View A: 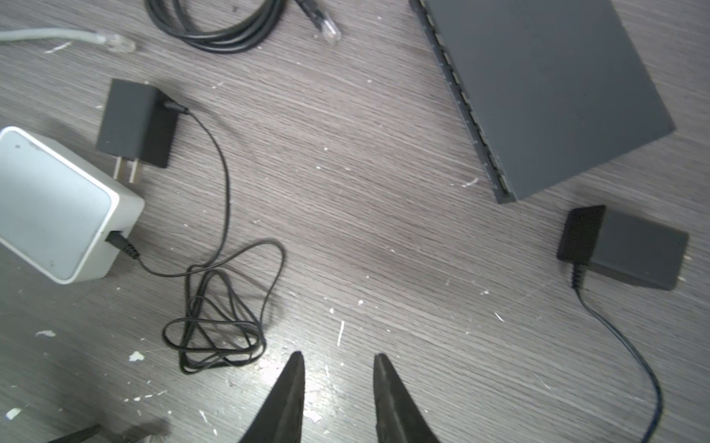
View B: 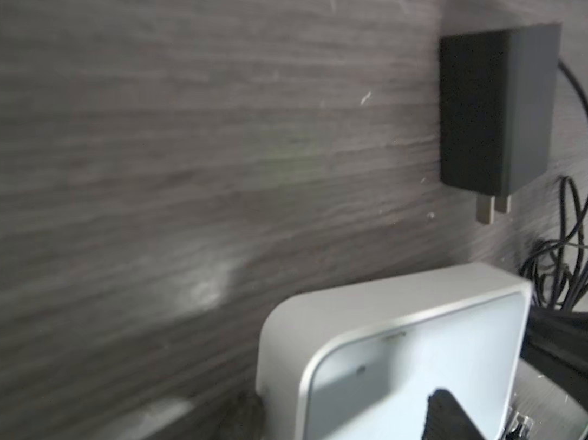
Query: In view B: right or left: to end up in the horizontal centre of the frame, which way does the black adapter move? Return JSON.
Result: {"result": "left"}
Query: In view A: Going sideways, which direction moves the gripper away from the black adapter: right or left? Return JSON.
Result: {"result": "right"}
